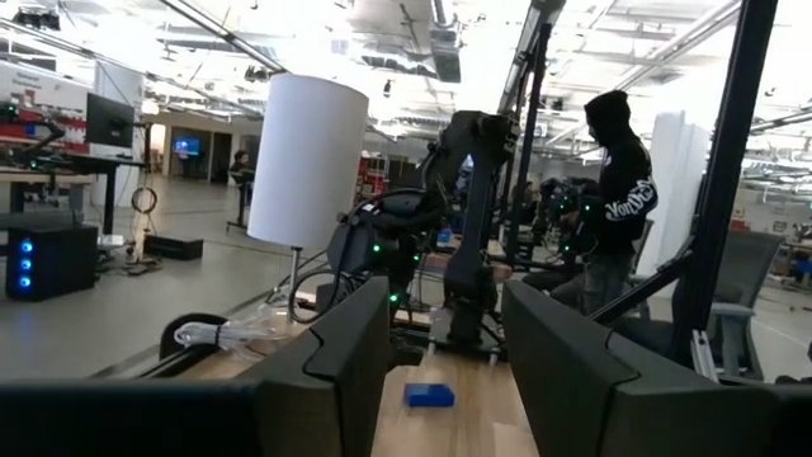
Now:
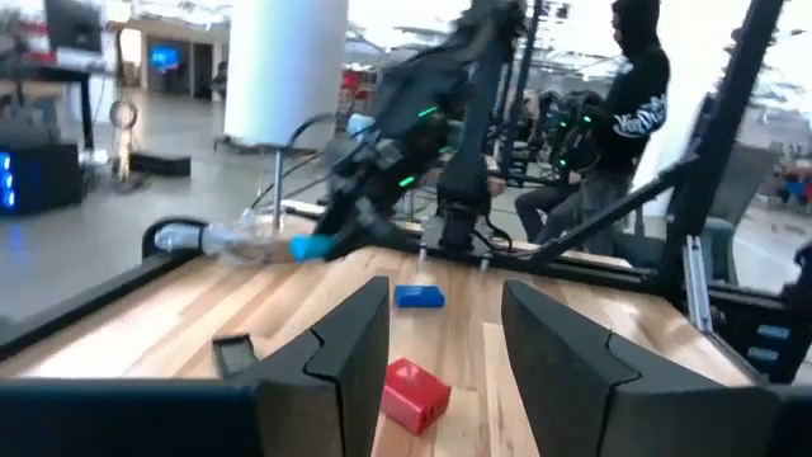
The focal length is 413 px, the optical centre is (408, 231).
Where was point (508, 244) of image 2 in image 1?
hidden
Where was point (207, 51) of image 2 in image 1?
[226, 140]
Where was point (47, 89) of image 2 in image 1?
[76, 177]
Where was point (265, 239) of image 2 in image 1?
[279, 334]
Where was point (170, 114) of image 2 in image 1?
[187, 198]
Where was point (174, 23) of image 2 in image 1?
[199, 115]
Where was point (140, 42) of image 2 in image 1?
[165, 132]
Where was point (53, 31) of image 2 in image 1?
[90, 127]
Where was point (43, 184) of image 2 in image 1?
[60, 267]
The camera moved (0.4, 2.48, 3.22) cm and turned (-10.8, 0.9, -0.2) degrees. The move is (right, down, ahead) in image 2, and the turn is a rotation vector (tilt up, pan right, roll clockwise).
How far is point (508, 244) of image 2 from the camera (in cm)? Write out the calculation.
Same point in image 1: hidden, so can't triangulate
Depth by eye ≈ 75.0 cm
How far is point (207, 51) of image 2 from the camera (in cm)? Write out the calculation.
Same point in image 1: (226, 140)
Lens distortion: small
Without the rotation = (226, 140) rotated by (10.8, -0.9, 0.2) degrees = (207, 52)
Shift in y = 52 - 51 = 1 px, too small to triangulate
Depth by eye ≈ 486.0 cm
